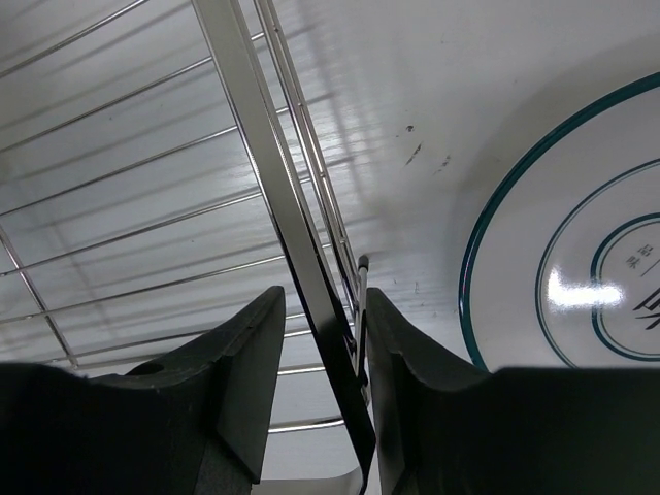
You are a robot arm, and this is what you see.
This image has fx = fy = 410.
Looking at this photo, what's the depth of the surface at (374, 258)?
20.4 cm.
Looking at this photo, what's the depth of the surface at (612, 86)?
15.5 cm.
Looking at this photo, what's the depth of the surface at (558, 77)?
15.9 cm.
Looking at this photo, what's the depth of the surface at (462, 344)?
20.9 cm.
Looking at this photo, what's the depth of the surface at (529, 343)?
19.3 cm.
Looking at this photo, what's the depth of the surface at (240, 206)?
21.2 cm.
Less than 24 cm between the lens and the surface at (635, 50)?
Yes.
